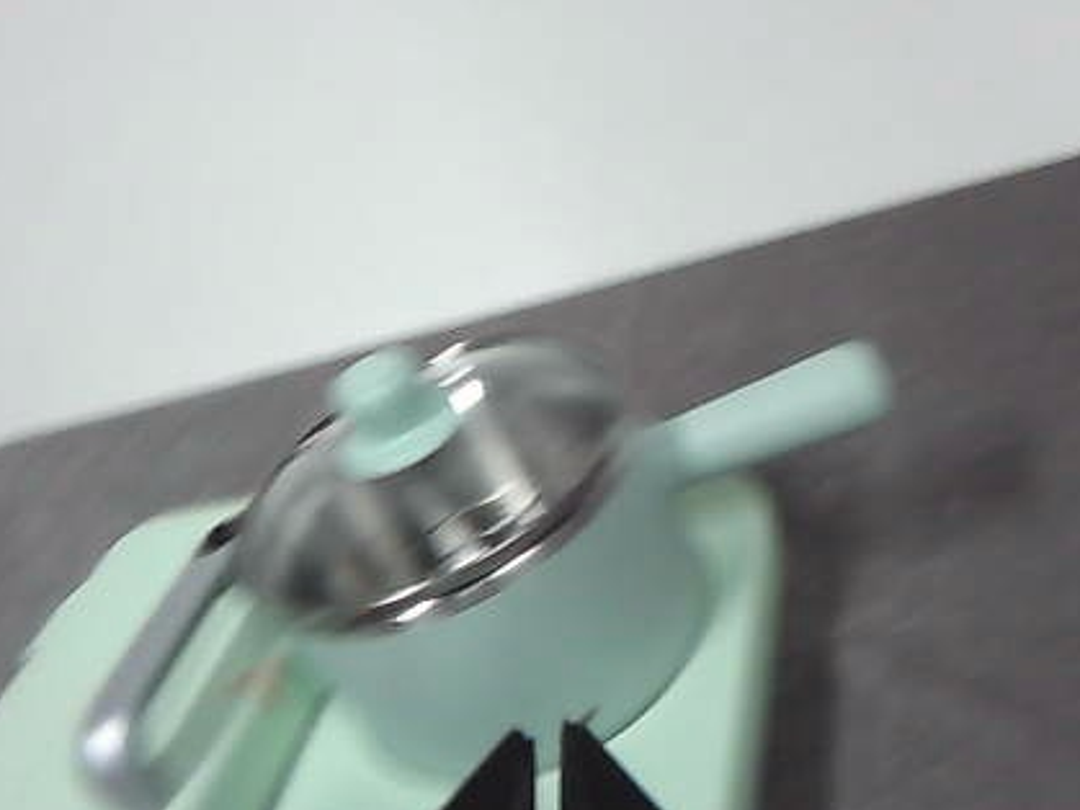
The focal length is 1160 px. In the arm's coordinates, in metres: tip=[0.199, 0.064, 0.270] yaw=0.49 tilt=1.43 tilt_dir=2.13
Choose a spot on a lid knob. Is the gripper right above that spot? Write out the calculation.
Lid knob: at (385, 398)
Going straight down, the gripper lands: below the image
Gap right in the image ≈ -0.087 m
Gap up in the image ≈ 0.266 m
Image right, in the arm's axes = (cos(yaw), sin(yaw)) = (cos(0.49), sin(0.49)) = (0.882, 0.471)
Image up, in the arm's axes = (-sin(yaw), cos(yaw)) = (-0.471, 0.882)
Move = gap right · image right + gap up · image up = -0.087 · (0.882, 0.471) + 0.266 · (-0.471, 0.882) = (-0.202, 0.194) m
Target = tip + move = (0.199, 0.064) + (-0.202, 0.194) = (-0.003, 0.258) m
Distance to move = √((-0.202)² + 0.194²) = 0.280 m
Lined up (within 0.02 m)? 0.280 ≥ 0.02, so no
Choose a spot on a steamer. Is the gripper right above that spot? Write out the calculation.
Steamer: at (509, 622)
Going straight down, the gripper lands: below the image
Gap right in the image ≈ -0.069 m
Gap up in the image ≈ 0.206 m
Image right, in the arm's axes = (cos(yaw), sin(yaw)) = (cos(0.49), sin(0.49)) = (0.882, 0.471)
Image up, in the arm's axes = (-sin(yaw), cos(yaw)) = (-0.471, 0.882)
Move = gap right · image right + gap up · image up = -0.069 · (0.882, 0.471) + 0.206 · (-0.471, 0.882) = (-0.158, 0.149) m
Target = tip + move = (0.199, 0.064) + (-0.158, 0.149) = (0.041, 0.213) m
Distance to move = √((-0.158)² + 0.149²) = 0.217 m
Lined up (within 0.02 m)? 0.217 ≥ 0.02, so no
